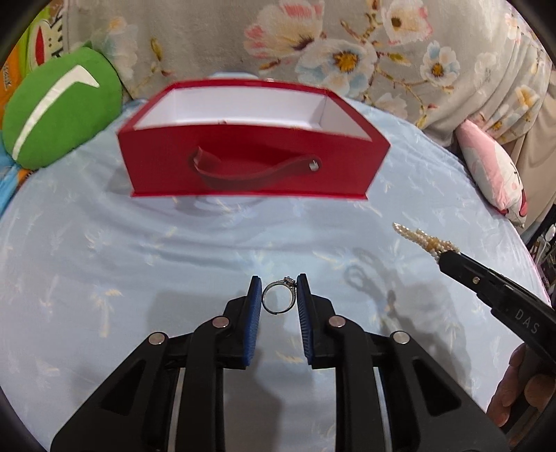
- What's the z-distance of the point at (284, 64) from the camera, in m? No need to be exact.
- roughly 0.43 m
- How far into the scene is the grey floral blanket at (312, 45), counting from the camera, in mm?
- roughly 378 mm
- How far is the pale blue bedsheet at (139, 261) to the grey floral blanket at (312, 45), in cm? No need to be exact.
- roughly 56 cm
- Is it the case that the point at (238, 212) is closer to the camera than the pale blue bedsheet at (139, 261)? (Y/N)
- N
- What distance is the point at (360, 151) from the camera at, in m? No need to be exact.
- roughly 0.23 m
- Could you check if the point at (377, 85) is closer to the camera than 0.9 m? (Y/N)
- Y
